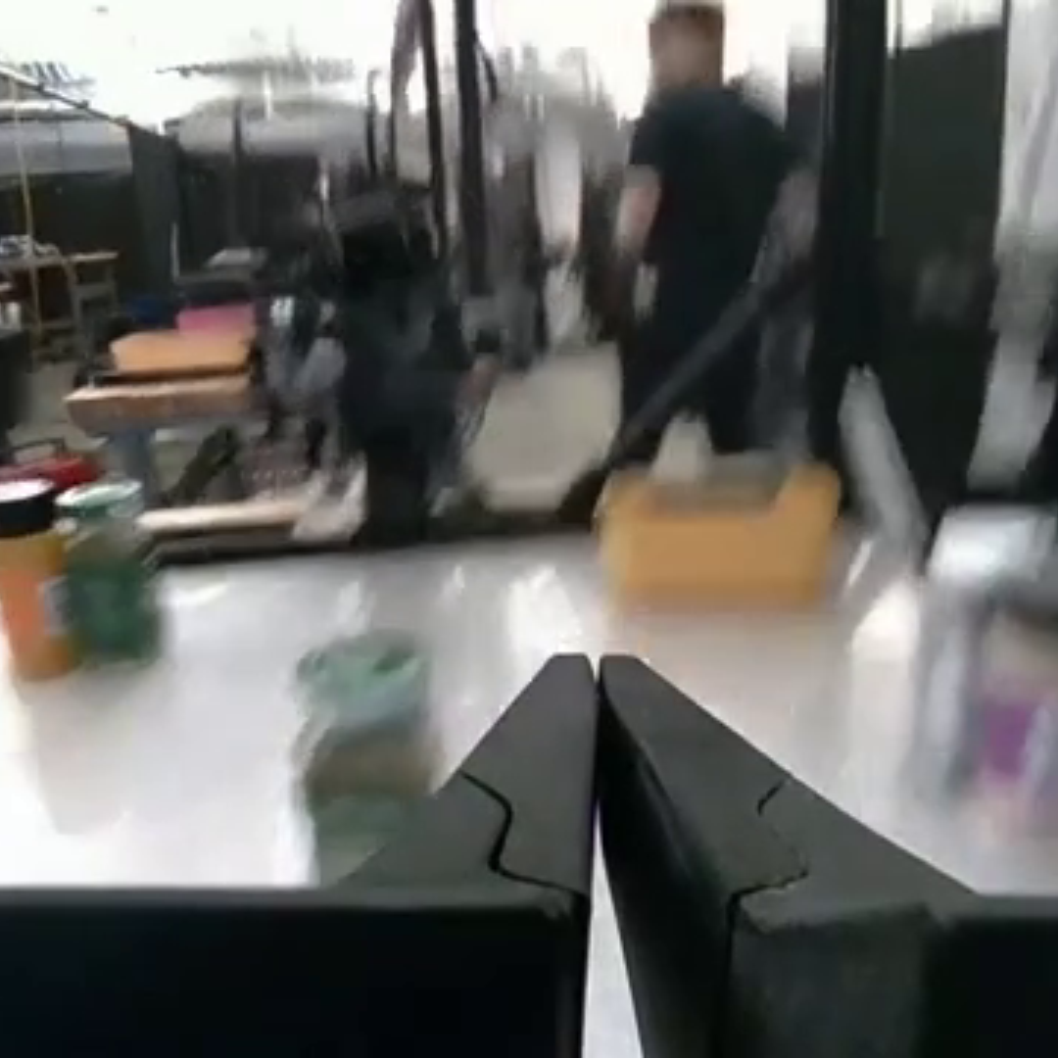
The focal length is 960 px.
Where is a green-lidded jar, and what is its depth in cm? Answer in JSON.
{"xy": [113, 612], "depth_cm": 56.7}
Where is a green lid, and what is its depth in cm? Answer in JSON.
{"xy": [101, 501], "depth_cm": 55.7}
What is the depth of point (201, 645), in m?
0.604
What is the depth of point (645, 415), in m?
0.775
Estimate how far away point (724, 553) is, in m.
0.621
